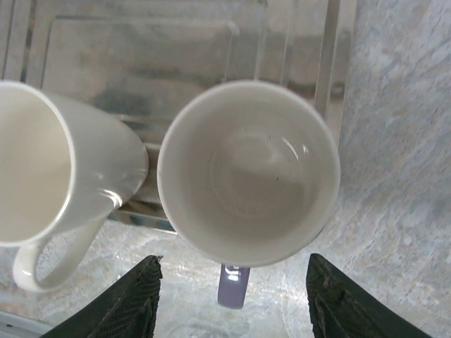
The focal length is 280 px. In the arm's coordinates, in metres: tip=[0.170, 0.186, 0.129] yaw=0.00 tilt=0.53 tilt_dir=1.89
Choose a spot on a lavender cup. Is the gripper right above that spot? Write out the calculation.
Lavender cup: pixel (248, 172)
Where the gripper would land: (252, 239)
Offset right in the image: about -0.010 m
Offset up in the image: about 0.037 m
Image right, in the arm's axes = (cos(yaw), sin(yaw)) = (cos(0.00), sin(0.00)) = (1.000, 0.000)
Image up, in the arm's axes = (-sin(yaw), cos(yaw)) = (0.000, 1.000)
Move = offset right * image right + offset up * image up = -0.010 * (1.000, 0.000) + 0.037 * (0.000, 1.000) = (-0.010, 0.037) m
Goal = tip + move = (0.170, 0.186) + (-0.010, 0.037) = (0.160, 0.223) m
Length of the move = sqrt((-0.010)^2 + 0.037^2) = 0.038 m
Lined up (within 0.02 m)? 0.038 >= 0.02, so no
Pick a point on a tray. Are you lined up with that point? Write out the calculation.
Tray: pixel (141, 49)
Where the gripper would land: (252, 239)
Offset right in the image: about -0.100 m
Offset up in the image: about 0.144 m
Image right, in the arm's axes = (cos(yaw), sin(yaw)) = (cos(0.00), sin(0.00)) = (1.000, 0.000)
Image up, in the arm's axes = (-sin(yaw), cos(yaw)) = (0.000, 1.000)
Move = offset right * image right + offset up * image up = -0.100 * (1.000, 0.000) + 0.144 * (0.000, 1.000) = (-0.100, 0.144) m
Goal = tip + move = (0.170, 0.186) + (-0.100, 0.144) = (0.070, 0.330) m
Length of the move = sqrt((-0.100)^2 + 0.144^2) = 0.175 m
Lined up (within 0.02 m)? 0.175 >= 0.02, so no
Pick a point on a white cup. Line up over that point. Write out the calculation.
White cup: pixel (42, 162)
Where the gripper would land: (252, 239)
Offset right in the image: about -0.145 m
Offset up in the image: about 0.045 m
Image right, in the arm's axes = (cos(yaw), sin(yaw)) = (cos(0.00), sin(0.00)) = (1.000, 0.000)
Image up, in the arm's axes = (-sin(yaw), cos(yaw)) = (0.000, 1.000)
Move = offset right * image right + offset up * image up = -0.145 * (1.000, 0.000) + 0.045 * (0.000, 1.000) = (-0.145, 0.045) m
Goal = tip + move = (0.170, 0.186) + (-0.145, 0.045) = (0.025, 0.231) m
Length of the move = sqrt((-0.145)^2 + 0.045^2) = 0.152 m
Lined up to begin with (within 0.02 m)? 0.152 >= 0.02, so no
